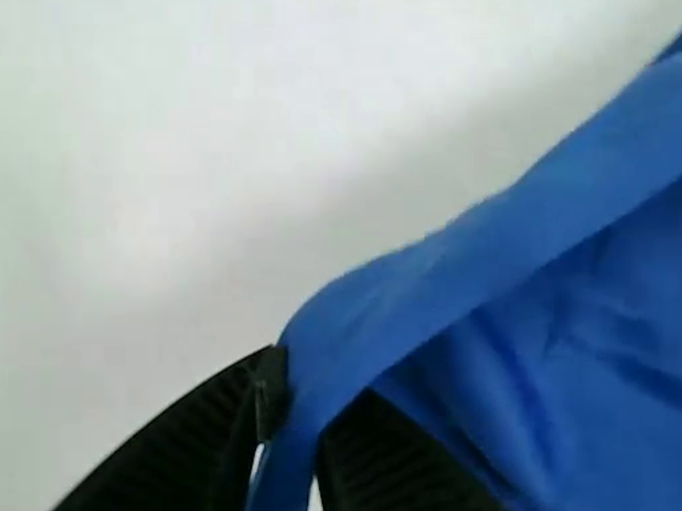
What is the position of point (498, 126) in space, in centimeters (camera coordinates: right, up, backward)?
(4.4, 3.6, -17.3)

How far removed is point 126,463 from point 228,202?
10.1 centimetres

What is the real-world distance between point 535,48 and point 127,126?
120 mm

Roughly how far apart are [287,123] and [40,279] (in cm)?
9.5

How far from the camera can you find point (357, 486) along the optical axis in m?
0.091

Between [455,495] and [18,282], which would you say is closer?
[455,495]

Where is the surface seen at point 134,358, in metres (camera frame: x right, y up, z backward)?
(-0.065, -0.032, -0.188)

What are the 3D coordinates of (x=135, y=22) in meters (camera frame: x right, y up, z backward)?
(-0.062, 0.070, -0.182)

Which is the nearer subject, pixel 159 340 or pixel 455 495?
pixel 455 495

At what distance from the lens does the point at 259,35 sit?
0.179m

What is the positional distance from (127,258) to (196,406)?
9.4 cm

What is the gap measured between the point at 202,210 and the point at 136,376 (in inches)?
2.24

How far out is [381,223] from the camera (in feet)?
0.576

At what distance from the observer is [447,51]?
0.573ft

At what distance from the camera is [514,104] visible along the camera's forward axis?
173 millimetres

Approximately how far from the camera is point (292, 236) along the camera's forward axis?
0.585 feet

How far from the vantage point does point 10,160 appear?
19.1cm

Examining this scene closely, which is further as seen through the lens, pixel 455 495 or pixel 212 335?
pixel 212 335

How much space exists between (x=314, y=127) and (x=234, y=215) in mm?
35

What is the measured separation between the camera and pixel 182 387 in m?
0.186

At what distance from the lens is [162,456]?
0.308ft
